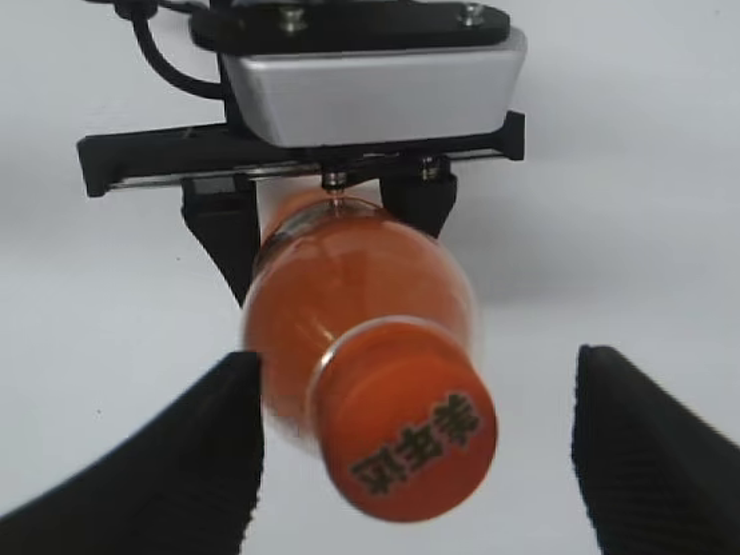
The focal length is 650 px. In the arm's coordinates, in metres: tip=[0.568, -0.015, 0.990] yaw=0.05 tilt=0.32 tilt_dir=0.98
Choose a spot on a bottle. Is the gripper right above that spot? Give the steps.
Bottle: at (361, 324)
Going straight down, the gripper lands at: (424, 402)
Gap right in the image ≈ -0.010 m
Gap up in the image ≈ 0.014 m
Image right, in the arm's axes = (cos(yaw), sin(yaw)) = (cos(0.05), sin(0.05)) = (0.999, 0.050)
Image up, in the arm's axes = (-sin(yaw), cos(yaw)) = (-0.050, 0.999)
Move = gap right × image right + gap up × image up = -0.010 × (0.999, 0.050) + 0.014 × (-0.050, 0.999) = (-0.011, 0.013) m
Goal = tip + move = (0.568, -0.015) + (-0.011, 0.013) = (0.557, -0.002) m
Distance to move = √((-0.011)² + 0.013²) = 0.017 m
Lined up (within 0.02 m)? 0.017 < 0.02, so yes
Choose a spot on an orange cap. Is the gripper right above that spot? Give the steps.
Orange cap: at (405, 414)
Going straight down, the gripper lands at: (424, 402)
Gap right in the image ≈ -0.006 m
Gap up in the image ≈ 0.003 m
Image right, in the arm's axes = (cos(yaw), sin(yaw)) = (cos(0.05), sin(0.05)) = (0.999, 0.050)
Image up, in the arm's axes = (-sin(yaw), cos(yaw)) = (-0.050, 0.999)
Move = gap right × image right + gap up × image up = -0.006 × (0.999, 0.050) + 0.003 × (-0.050, 0.999) = (-0.006, 0.003) m
Goal = tip + move = (0.568, -0.015) + (-0.006, 0.003) = (0.562, -0.012) m
Distance to move = √((-0.006)² + 0.003²) = 0.007 m
Lined up (within 0.02 m)? 0.007 < 0.02, so yes
